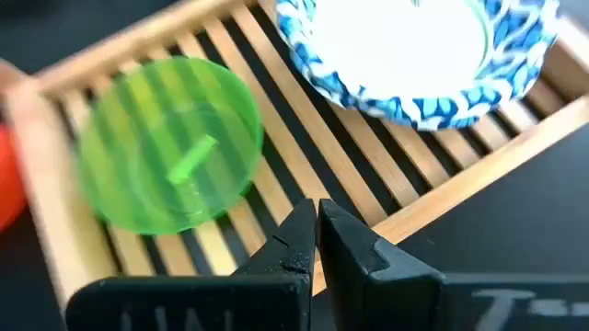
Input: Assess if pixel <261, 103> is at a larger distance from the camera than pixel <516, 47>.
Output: yes
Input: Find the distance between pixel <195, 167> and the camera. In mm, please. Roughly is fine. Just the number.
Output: 221
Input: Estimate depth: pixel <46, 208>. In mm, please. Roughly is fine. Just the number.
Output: 200
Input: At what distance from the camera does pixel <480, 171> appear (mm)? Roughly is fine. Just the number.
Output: 196
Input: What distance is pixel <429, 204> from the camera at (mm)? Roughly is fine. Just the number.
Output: 187
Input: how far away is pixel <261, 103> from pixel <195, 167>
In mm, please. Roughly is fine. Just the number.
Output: 71
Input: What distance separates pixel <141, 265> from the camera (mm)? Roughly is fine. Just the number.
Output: 207
